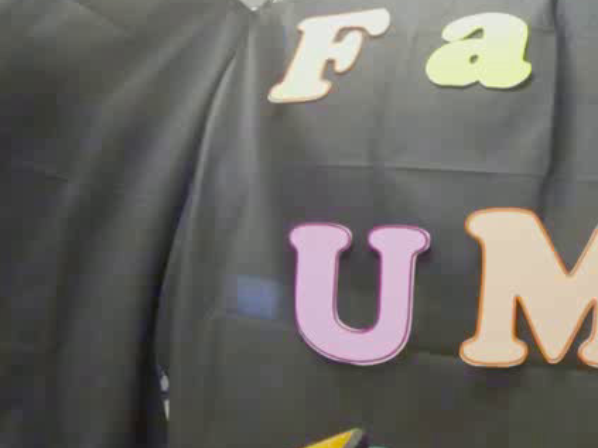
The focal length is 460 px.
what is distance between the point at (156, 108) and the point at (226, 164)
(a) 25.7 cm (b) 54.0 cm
(a)
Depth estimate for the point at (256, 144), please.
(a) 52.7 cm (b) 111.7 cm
(b)
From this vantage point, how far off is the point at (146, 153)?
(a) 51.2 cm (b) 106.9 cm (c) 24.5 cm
(b)
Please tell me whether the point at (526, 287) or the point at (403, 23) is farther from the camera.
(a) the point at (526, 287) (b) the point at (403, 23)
(b)
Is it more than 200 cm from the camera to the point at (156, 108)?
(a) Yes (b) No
(b)
